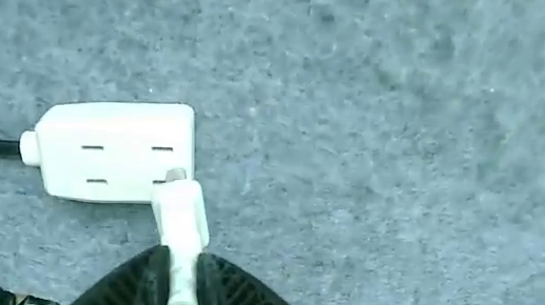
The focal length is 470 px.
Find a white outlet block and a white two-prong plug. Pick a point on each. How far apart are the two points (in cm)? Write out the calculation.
White outlet block: pixel (112, 149), depth: about 14.8 cm
White two-prong plug: pixel (180, 216), depth: about 14.0 cm
Offset in the image plane: about 3.0 cm
Depth offset = 14.8 - 14.0 = 0.8 cm
Straight-line distance = sqrt(offset in the image plane^2 + depth offset^2) = sqrt(3.0^2 + 0.8^2) = 3.1 cm
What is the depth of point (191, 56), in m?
0.153
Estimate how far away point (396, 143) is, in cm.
17.3
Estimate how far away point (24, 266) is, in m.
0.189
